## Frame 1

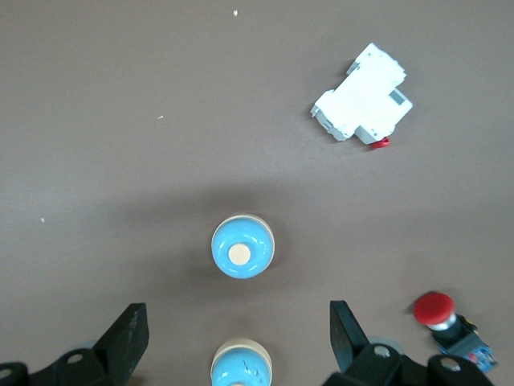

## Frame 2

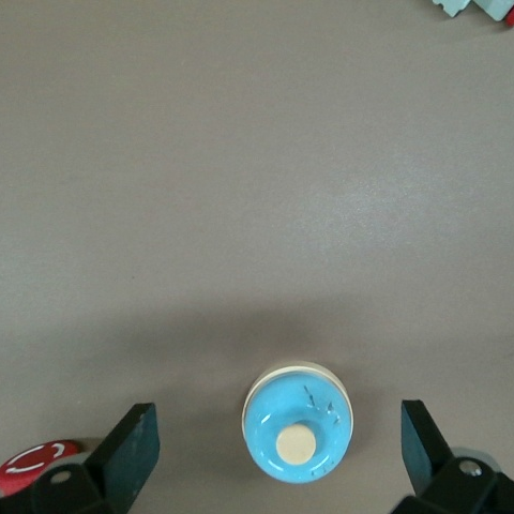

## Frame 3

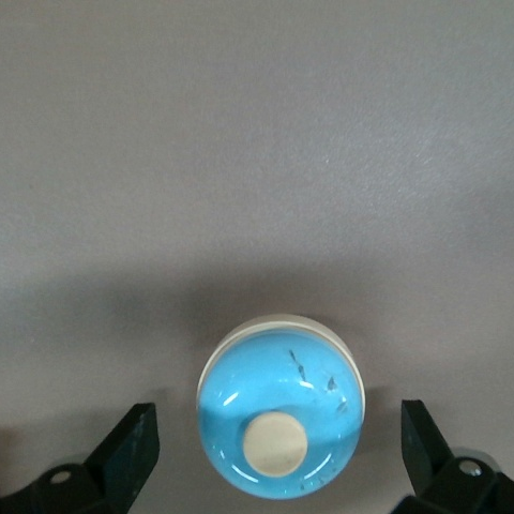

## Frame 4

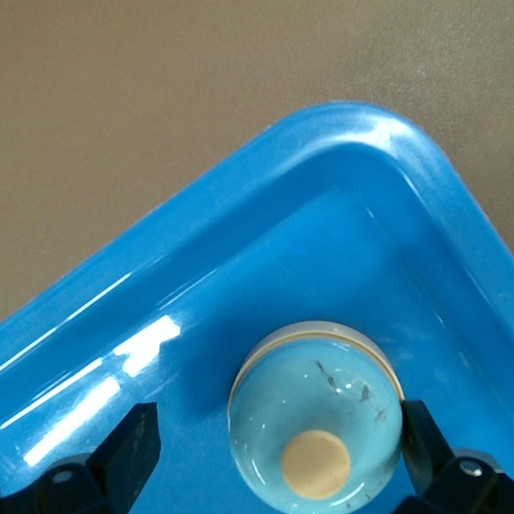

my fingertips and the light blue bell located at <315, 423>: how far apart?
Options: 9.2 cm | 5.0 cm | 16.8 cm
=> 5.0 cm
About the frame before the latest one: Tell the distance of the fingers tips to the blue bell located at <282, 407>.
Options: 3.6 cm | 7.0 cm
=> 3.6 cm
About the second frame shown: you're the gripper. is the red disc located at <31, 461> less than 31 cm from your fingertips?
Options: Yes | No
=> Yes
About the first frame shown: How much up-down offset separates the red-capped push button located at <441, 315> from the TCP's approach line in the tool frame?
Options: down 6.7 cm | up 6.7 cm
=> down 6.7 cm
